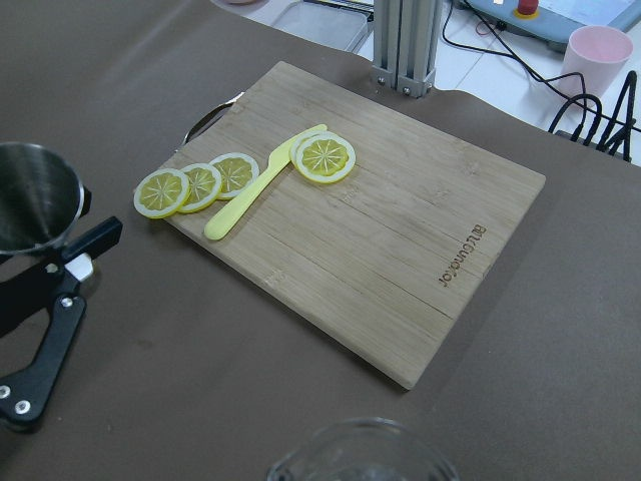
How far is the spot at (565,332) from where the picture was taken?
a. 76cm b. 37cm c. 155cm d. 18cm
b
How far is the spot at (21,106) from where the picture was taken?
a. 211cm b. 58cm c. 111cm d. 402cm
b
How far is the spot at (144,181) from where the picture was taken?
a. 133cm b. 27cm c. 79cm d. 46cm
d
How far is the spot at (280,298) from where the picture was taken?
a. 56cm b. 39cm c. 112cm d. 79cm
b
